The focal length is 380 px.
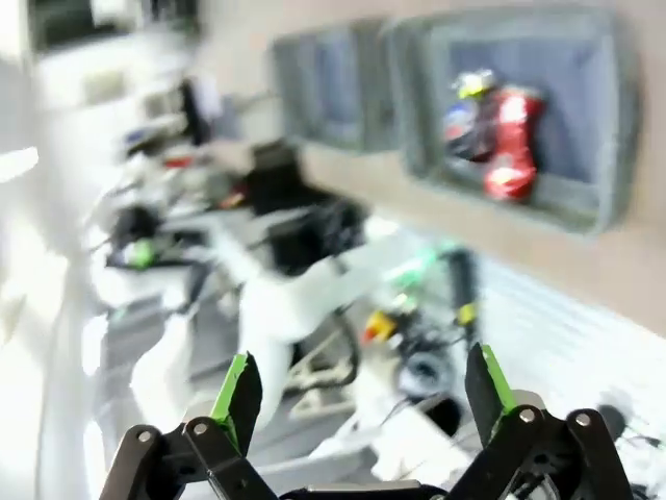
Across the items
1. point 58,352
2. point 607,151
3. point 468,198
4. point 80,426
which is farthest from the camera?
point 58,352

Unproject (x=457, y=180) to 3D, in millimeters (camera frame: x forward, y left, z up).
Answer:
(486, -168, 103)

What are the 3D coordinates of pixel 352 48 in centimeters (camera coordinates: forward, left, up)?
(48.3, -2.9, 29.4)

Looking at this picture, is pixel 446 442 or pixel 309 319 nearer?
pixel 309 319

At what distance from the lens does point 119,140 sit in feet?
16.422

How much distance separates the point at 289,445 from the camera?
302.9 cm

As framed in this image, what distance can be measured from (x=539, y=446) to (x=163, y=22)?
585.3cm

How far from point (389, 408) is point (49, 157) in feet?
18.782

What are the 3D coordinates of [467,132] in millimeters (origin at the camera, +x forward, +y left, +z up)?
(419, -162, 149)

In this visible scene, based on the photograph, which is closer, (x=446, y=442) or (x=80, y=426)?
(x=446, y=442)

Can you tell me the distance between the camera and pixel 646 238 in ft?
0.962

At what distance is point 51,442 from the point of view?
6.014 feet

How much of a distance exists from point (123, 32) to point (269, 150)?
15.386ft

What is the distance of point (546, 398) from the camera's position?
64.3cm

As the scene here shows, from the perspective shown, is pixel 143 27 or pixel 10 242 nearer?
pixel 10 242

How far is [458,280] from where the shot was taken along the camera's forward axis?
2.478 feet

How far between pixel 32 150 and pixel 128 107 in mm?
1724

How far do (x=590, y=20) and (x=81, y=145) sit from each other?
6.175 metres

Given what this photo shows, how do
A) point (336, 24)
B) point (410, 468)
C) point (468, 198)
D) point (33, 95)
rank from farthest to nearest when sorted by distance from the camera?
point (33, 95) → point (410, 468) → point (336, 24) → point (468, 198)

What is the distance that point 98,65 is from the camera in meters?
4.386

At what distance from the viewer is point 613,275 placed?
1.122ft

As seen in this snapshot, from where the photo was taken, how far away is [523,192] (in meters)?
0.390

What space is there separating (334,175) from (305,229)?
225.0cm
